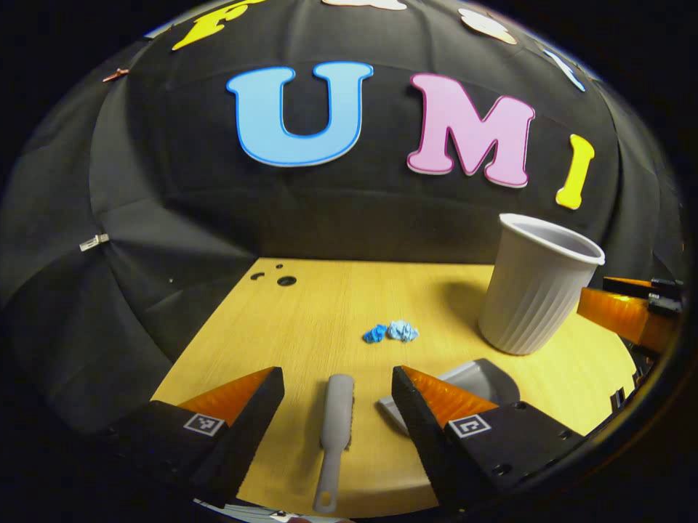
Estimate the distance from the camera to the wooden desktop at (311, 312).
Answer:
47.4 centimeters
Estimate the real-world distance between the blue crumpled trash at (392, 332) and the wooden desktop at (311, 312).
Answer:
17.6 centimeters
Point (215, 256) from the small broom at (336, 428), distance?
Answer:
58.1 centimeters
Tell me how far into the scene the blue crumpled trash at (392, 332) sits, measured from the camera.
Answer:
40.7 centimeters
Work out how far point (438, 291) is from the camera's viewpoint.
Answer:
55.0 centimeters
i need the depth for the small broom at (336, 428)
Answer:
20.3 centimeters
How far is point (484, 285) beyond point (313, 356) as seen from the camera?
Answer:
20.2 centimeters
